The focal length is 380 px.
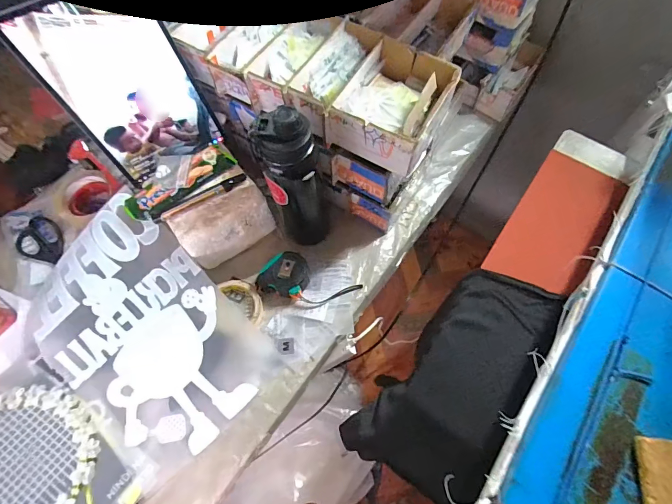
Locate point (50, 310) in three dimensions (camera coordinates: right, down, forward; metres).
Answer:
(-0.416, 0.086, 0.603)

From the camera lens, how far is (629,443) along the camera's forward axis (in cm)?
30.5

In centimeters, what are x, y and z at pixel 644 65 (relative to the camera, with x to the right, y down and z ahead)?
(56.6, -34.2, 64.4)

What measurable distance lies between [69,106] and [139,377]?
0.379m

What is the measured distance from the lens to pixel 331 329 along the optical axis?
610 millimetres

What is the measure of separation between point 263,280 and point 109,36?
1.222 feet

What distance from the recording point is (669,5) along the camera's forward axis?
0.575 m

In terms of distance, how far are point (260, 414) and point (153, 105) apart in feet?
1.547

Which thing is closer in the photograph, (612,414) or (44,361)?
(612,414)

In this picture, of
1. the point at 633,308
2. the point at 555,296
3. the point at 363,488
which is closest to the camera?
the point at 633,308

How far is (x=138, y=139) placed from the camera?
23.04 inches

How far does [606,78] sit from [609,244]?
1.692ft

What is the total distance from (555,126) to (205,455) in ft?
3.098

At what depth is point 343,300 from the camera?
62.6 centimetres

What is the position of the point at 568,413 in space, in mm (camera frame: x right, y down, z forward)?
(208, 144, 319)

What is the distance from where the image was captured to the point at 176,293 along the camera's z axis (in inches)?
23.61

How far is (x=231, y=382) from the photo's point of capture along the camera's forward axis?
57.3 cm

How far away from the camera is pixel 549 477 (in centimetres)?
30.1

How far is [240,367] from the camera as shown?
584 millimetres

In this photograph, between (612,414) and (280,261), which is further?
(280,261)

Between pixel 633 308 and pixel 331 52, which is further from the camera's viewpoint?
pixel 331 52

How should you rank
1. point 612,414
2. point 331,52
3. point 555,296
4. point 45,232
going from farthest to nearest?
1. point 45,232
2. point 331,52
3. point 555,296
4. point 612,414

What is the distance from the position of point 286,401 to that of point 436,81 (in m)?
0.513
